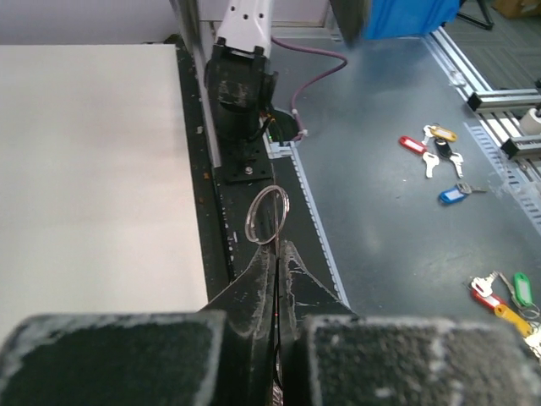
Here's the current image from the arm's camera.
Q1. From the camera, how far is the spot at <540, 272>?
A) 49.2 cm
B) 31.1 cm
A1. A

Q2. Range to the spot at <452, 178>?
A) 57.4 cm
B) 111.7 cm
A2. A

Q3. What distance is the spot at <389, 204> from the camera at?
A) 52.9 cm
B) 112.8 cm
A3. A

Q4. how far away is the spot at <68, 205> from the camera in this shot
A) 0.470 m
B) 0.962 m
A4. A

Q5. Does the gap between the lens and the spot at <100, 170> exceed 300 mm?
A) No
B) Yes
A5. B

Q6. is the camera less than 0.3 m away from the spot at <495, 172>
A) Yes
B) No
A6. B

